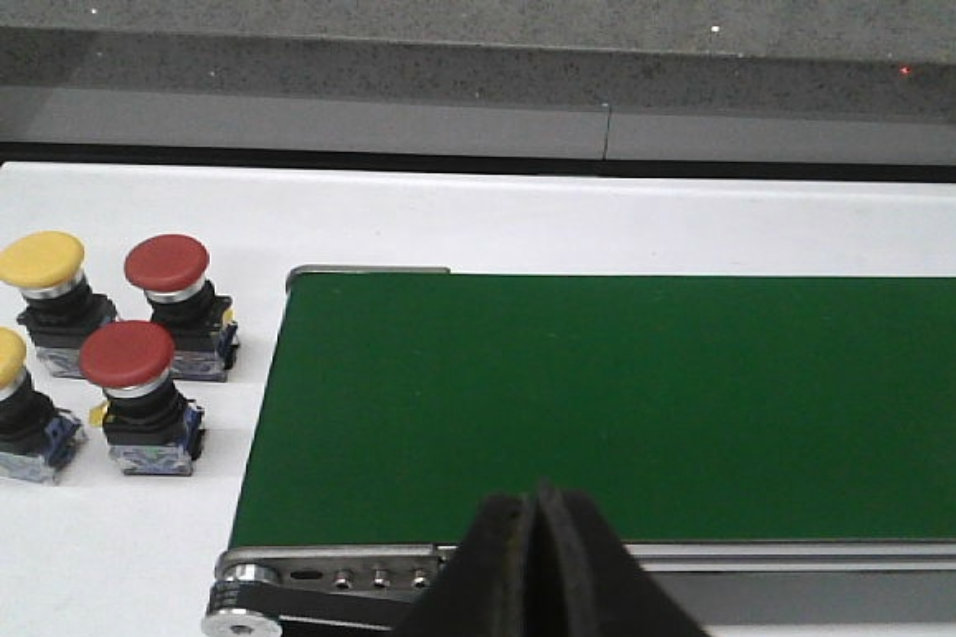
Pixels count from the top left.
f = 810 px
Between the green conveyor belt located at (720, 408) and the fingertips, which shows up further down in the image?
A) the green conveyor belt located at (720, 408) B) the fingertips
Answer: B
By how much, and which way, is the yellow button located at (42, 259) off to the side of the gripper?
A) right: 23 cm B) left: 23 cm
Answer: B
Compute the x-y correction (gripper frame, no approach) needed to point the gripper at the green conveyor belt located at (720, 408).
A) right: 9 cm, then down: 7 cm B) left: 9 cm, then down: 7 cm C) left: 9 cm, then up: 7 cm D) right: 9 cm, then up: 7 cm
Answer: A
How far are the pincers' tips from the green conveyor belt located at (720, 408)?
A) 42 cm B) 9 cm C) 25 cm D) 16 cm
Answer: C
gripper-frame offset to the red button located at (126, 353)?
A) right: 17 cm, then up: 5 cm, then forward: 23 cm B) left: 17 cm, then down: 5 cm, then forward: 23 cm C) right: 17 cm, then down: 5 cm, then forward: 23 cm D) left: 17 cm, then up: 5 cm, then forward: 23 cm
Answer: B
